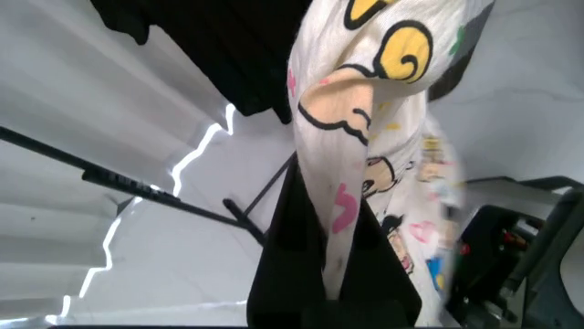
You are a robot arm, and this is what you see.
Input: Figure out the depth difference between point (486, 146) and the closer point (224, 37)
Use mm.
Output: Roughly 353 millimeters
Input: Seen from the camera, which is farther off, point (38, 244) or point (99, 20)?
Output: Point (38, 244)
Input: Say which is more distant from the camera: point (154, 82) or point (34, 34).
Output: Point (154, 82)
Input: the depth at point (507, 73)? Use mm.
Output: Roughly 1091 millimeters
